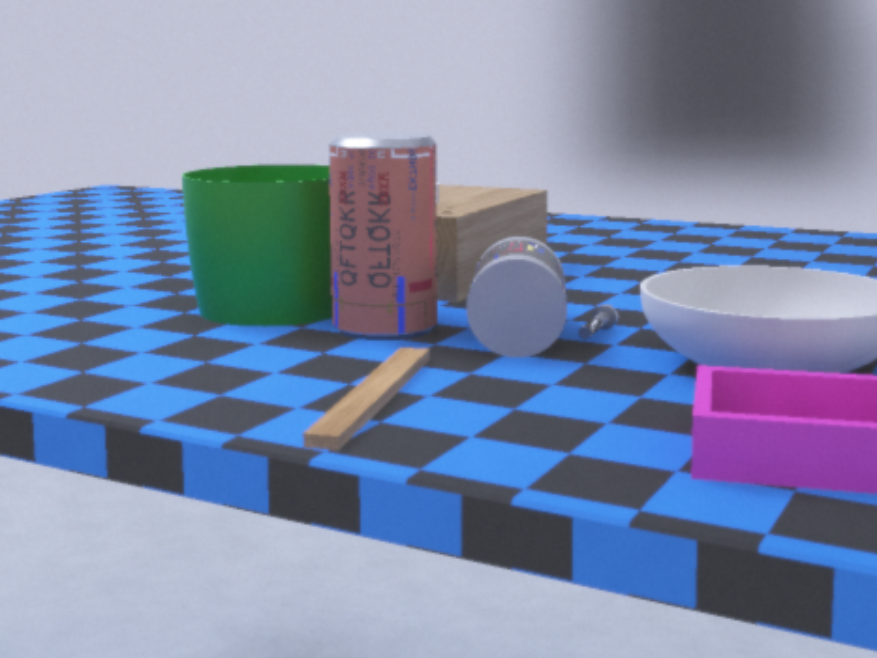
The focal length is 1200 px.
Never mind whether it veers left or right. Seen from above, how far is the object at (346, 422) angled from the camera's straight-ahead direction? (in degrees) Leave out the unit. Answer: 14
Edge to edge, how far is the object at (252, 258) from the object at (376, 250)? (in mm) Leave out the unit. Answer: 6
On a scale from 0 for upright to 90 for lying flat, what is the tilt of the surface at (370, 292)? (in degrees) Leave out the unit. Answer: 0
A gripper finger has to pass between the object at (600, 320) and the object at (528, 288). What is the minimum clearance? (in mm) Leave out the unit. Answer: 13
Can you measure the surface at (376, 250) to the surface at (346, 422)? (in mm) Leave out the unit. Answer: 183
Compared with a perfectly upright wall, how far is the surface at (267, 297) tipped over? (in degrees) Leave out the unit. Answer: 9
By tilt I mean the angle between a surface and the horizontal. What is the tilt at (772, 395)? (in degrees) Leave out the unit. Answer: 90
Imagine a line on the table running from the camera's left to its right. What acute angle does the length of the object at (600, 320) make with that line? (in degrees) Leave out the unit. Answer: 67
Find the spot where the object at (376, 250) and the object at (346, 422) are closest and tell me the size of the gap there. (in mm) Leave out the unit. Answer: 40
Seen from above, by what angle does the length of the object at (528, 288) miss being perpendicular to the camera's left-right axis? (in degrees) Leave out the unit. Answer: 5
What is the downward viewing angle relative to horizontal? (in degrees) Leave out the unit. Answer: 13
